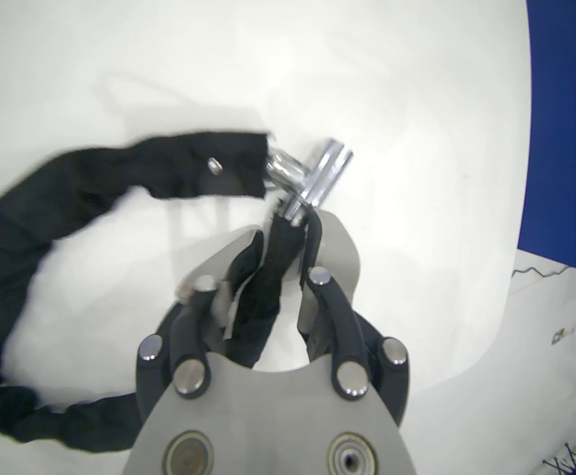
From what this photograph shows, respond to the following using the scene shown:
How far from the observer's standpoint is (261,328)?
12.1cm

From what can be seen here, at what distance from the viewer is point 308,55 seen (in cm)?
10.8

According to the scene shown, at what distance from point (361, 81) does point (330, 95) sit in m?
0.020

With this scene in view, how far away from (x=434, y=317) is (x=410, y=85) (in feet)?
0.577

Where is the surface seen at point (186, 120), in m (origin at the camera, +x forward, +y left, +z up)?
(0.107, 0.047, 0.055)

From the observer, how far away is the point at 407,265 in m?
0.154

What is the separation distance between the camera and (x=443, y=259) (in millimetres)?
159

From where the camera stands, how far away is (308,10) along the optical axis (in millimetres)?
103

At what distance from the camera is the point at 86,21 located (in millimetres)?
88

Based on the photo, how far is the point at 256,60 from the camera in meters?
0.105

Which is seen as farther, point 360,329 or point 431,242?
point 431,242

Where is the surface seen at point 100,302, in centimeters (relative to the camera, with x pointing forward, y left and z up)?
(12.2, 10.4, -4.3)

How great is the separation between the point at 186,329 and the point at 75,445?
15.0cm

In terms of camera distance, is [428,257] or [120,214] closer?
[120,214]

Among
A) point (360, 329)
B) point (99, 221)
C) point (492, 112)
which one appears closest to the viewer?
point (360, 329)

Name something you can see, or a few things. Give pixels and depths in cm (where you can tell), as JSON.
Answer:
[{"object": "black sleeved chain", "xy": [111, 176]}, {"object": "shiny lock", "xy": [326, 168], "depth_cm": 11.1}]

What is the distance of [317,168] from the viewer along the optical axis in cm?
11.2

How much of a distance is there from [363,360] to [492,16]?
219 millimetres
